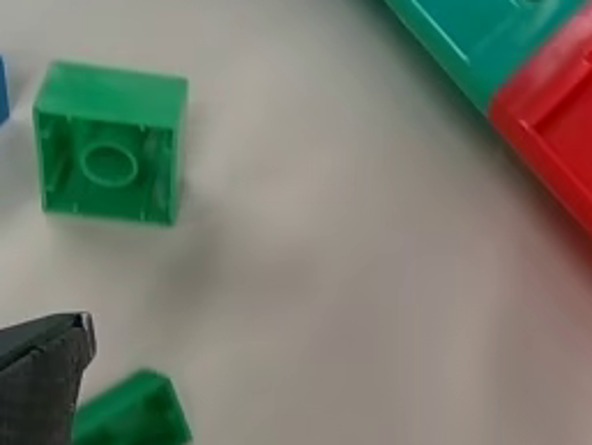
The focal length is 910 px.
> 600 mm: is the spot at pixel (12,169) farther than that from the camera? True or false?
false
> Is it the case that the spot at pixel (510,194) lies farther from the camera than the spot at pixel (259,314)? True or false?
true
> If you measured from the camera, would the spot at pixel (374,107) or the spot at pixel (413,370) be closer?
the spot at pixel (413,370)
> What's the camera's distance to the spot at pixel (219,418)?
185 mm
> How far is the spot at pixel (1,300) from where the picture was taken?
202 mm
